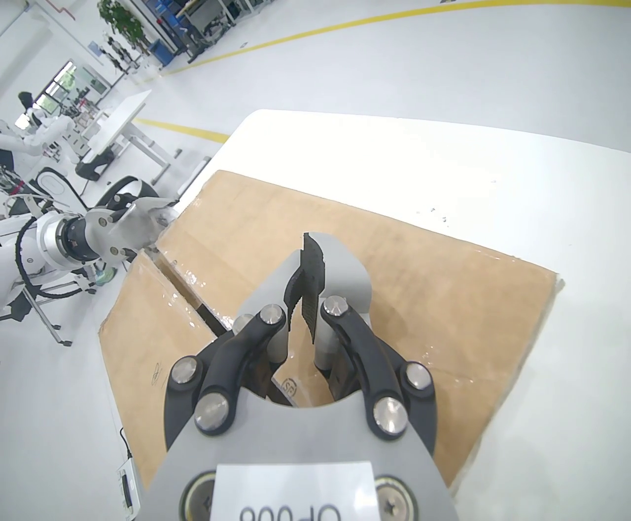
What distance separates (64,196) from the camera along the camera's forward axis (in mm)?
1484

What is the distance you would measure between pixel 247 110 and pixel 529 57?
192.3 cm

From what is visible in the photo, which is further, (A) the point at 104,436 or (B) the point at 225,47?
(B) the point at 225,47

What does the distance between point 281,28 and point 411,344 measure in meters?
3.61

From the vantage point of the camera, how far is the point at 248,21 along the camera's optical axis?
10.932ft

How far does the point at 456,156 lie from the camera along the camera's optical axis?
1.023 ft

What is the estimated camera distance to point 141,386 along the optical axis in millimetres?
174

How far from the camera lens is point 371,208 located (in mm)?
345

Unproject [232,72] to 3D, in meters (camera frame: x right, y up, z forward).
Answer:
(-0.855, 2.023, 2.600)

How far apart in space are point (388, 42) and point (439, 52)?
45.6cm

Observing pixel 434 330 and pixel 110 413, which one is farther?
pixel 110 413

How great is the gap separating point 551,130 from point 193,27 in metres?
4.95

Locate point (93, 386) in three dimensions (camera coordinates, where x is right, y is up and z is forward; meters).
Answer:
(-1.389, -0.890, 1.416)

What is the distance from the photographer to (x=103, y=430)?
3.993 feet

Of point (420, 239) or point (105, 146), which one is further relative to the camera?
point (105, 146)

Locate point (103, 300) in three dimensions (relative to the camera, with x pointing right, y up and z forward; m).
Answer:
(-1.610, -0.405, 1.785)

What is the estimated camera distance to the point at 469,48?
4.005 ft

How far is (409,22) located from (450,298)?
2344 millimetres

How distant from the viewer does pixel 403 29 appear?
1.59 metres

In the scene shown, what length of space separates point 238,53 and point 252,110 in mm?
1610

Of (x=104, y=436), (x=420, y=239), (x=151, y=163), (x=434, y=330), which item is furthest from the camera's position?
(x=151, y=163)

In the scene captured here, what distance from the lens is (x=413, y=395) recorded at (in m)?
0.06

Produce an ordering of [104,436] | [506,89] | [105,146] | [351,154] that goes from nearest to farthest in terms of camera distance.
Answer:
[351,154] < [506,89] < [104,436] < [105,146]
